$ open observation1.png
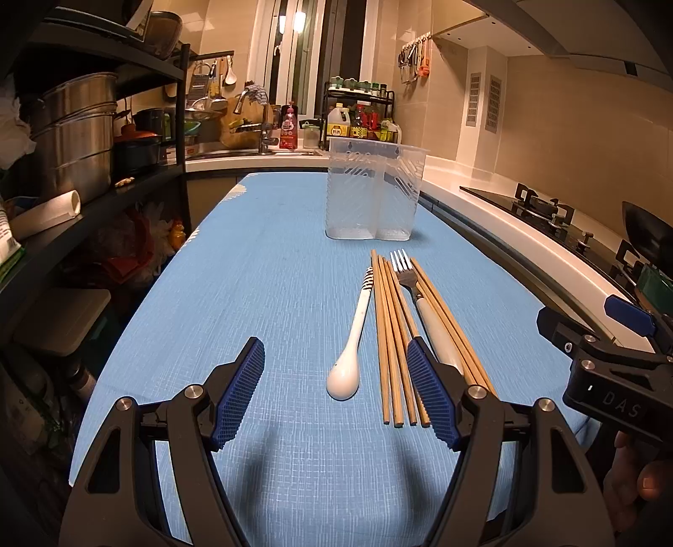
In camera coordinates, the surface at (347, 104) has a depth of 124.6 centimetres.
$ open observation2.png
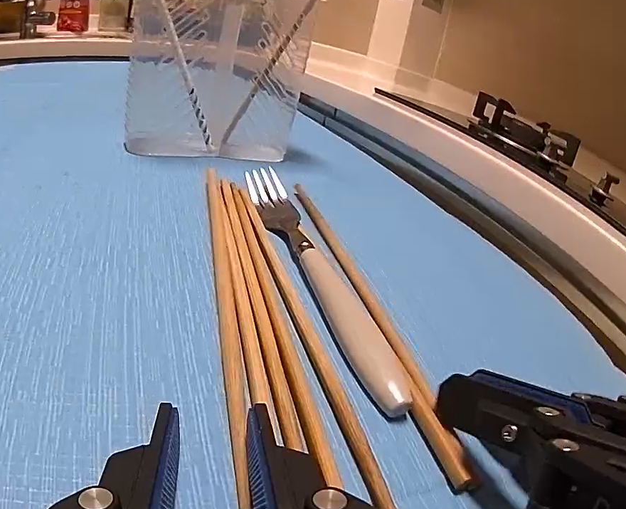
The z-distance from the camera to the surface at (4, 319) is 13.3 centimetres.
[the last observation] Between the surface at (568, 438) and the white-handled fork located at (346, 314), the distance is 10.9 centimetres.
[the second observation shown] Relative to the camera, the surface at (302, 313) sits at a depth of 18.4 centimetres.
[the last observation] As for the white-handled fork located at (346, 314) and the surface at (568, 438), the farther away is the white-handled fork located at (346, 314).
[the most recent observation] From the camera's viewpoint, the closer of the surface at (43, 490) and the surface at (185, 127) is the surface at (43, 490).
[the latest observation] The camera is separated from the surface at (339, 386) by 15.1 centimetres.
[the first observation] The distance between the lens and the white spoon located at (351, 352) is 18.6 centimetres.
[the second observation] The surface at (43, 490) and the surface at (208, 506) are 4.5 centimetres apart.
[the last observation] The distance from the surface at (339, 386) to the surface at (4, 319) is 12.8 centimetres.
